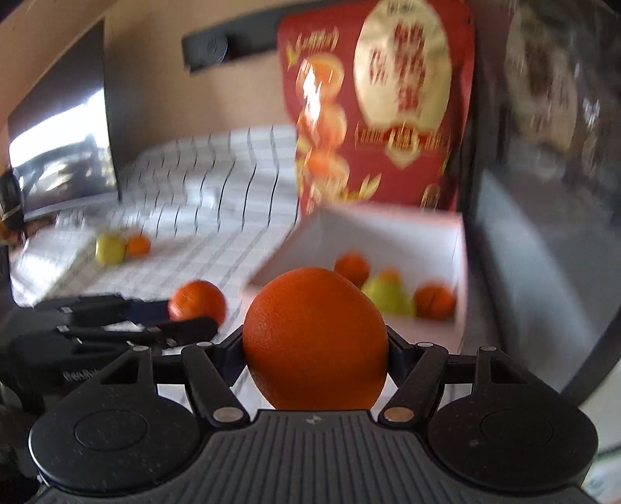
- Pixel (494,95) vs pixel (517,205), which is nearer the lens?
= pixel (517,205)
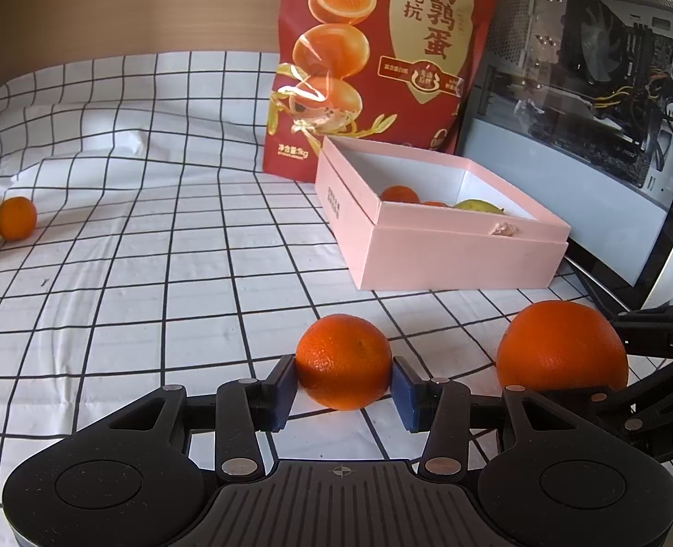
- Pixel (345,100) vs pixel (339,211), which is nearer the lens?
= pixel (339,211)
